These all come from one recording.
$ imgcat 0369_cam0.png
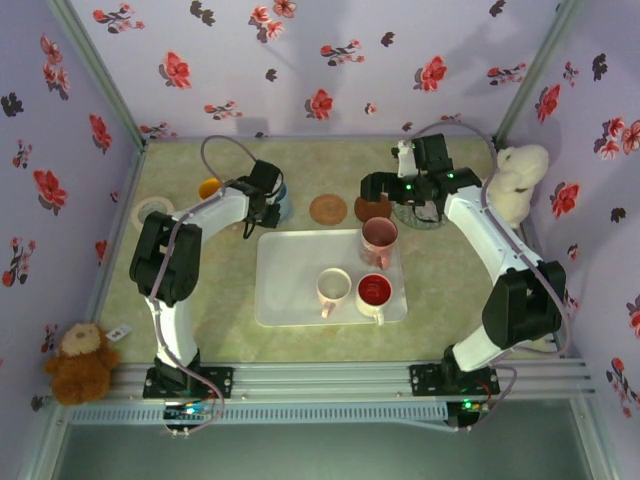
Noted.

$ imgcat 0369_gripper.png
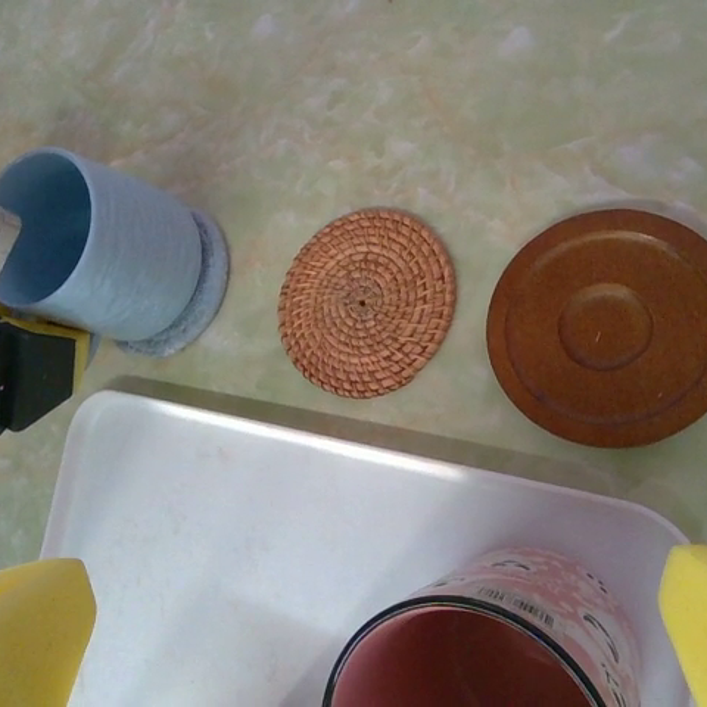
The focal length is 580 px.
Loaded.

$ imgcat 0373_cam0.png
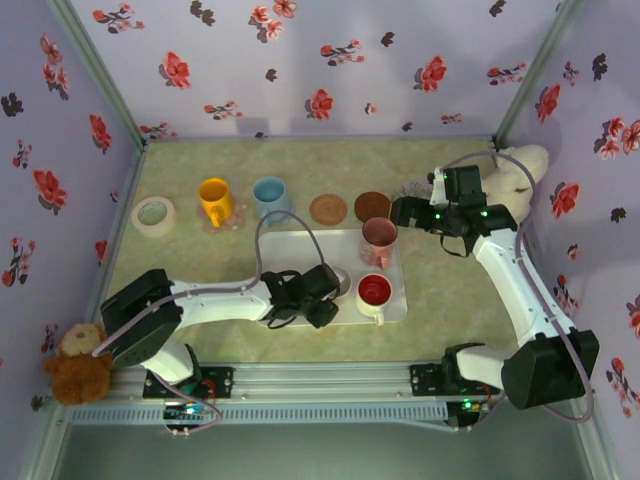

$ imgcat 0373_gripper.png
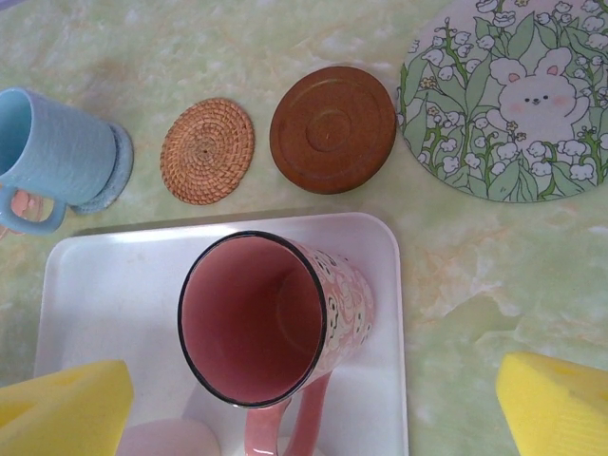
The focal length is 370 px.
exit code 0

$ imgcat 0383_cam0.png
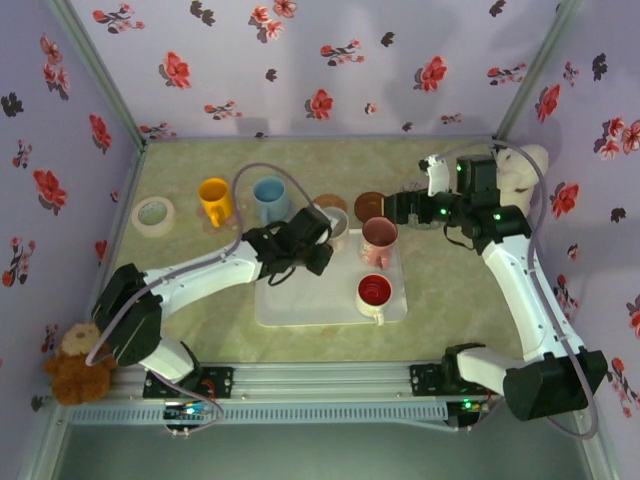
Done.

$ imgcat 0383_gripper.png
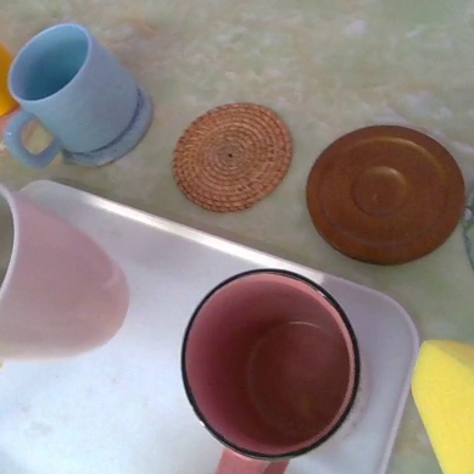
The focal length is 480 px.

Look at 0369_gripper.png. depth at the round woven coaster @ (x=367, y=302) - 13 inches
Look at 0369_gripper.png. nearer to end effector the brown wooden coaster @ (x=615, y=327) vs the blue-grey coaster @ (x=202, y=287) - The brown wooden coaster
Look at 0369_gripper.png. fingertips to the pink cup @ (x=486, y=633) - 8 inches
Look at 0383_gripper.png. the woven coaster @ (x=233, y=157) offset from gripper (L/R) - 2 inches right
